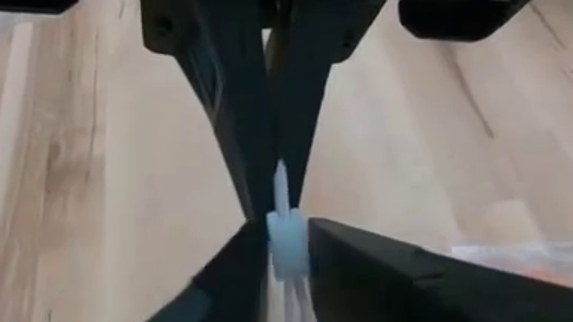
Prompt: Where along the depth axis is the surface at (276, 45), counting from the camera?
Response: 14.4 centimeters.

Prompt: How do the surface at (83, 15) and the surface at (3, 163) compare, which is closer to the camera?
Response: The surface at (3, 163).

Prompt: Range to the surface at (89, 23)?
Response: 41.7 centimeters.

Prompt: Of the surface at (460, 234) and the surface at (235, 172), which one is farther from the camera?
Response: The surface at (460, 234).

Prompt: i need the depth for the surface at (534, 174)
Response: 32.8 centimeters.

